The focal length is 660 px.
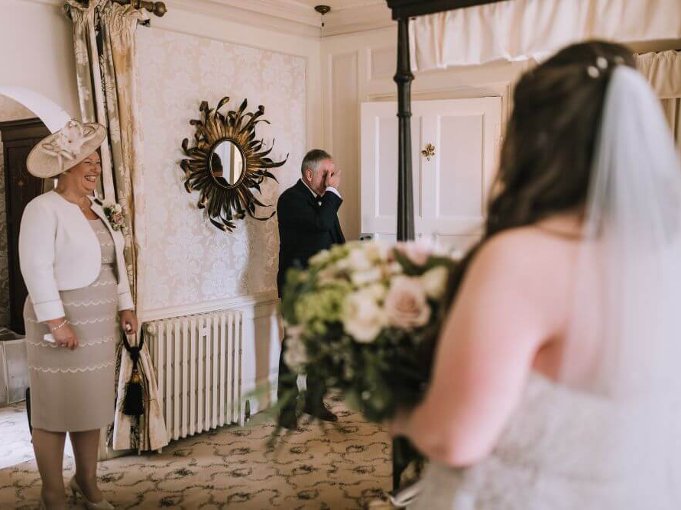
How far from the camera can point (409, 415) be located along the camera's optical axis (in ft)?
4.26

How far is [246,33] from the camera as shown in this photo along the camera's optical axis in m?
4.43

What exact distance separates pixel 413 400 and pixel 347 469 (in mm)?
2418

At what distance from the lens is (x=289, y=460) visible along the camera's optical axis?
3715 mm

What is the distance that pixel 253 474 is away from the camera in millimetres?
3541

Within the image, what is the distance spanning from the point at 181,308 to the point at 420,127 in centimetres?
196

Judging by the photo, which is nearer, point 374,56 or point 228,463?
point 228,463

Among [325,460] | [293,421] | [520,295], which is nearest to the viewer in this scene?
[520,295]

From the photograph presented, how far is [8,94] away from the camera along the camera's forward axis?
3.38m

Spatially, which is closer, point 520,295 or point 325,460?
point 520,295

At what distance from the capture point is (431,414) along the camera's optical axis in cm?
110

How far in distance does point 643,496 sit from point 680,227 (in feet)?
1.61

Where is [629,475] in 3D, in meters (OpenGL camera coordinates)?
(0.52, -0.40, -1.18)

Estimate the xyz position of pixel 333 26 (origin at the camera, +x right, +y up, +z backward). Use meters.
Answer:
(-0.05, 1.68, -4.85)

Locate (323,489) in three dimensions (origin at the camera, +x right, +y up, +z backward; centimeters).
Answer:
(-8, -119, -333)

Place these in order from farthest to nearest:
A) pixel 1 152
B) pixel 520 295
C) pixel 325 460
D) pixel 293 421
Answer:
pixel 1 152 > pixel 325 460 > pixel 293 421 > pixel 520 295

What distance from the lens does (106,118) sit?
137 inches

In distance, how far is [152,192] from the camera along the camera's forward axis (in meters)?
3.91

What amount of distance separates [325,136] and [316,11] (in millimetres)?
900

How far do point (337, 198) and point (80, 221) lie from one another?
5.56ft

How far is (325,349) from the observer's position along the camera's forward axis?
1365 millimetres

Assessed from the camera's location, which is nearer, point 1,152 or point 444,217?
point 444,217

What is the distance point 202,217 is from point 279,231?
53 centimetres
